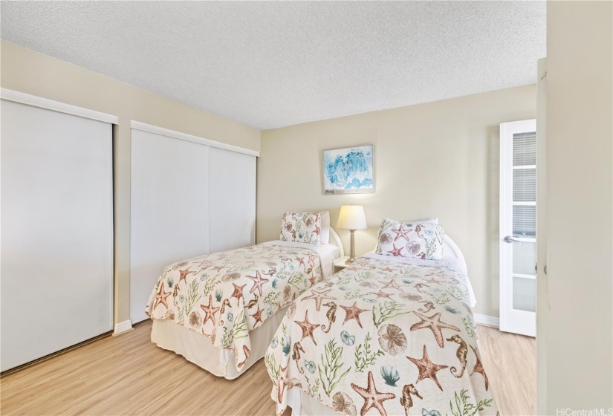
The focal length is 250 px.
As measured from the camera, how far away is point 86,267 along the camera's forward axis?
7.52 ft

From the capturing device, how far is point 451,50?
197 centimetres

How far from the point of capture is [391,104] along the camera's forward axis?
303 centimetres

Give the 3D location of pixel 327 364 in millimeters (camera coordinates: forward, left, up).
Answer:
(1334, -111, -838)

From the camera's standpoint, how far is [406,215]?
307 cm

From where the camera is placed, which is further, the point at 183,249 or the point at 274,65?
the point at 183,249

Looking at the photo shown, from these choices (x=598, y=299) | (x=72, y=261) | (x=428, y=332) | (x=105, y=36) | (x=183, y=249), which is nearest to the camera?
(x=598, y=299)

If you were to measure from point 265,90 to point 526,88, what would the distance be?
2.67 metres

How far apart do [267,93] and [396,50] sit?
4.58 feet

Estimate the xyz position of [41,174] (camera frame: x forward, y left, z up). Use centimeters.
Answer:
(204, 217, 28)

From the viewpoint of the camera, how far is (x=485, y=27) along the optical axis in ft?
5.62

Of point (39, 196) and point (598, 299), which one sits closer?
point (598, 299)

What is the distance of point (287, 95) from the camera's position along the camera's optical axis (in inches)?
110

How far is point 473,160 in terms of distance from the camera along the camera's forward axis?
2.74 metres

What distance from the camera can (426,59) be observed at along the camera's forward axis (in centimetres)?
208

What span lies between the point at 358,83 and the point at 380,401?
2.56m

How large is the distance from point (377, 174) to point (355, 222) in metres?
0.72

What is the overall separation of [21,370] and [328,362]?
242 centimetres

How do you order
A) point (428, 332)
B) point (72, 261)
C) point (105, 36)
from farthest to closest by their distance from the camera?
point (72, 261) > point (105, 36) > point (428, 332)

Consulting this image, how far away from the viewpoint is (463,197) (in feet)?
9.13

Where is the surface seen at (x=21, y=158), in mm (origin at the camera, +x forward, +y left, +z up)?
(1943, 2226, 386)

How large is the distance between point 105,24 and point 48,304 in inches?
88.0

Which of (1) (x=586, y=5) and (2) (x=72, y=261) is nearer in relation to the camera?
(1) (x=586, y=5)
